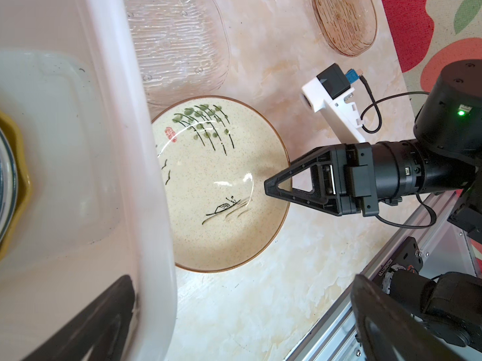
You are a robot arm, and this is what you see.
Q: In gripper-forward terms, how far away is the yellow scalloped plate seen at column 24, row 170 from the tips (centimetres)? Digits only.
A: 10.2
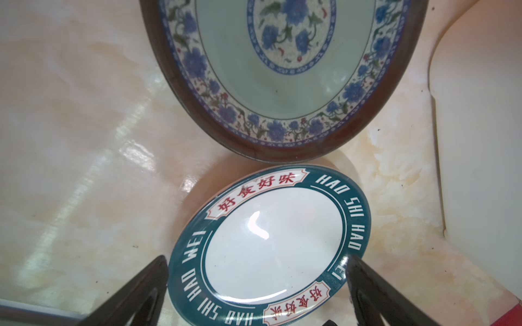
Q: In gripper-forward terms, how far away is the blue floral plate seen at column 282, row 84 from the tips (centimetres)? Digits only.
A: 6.2
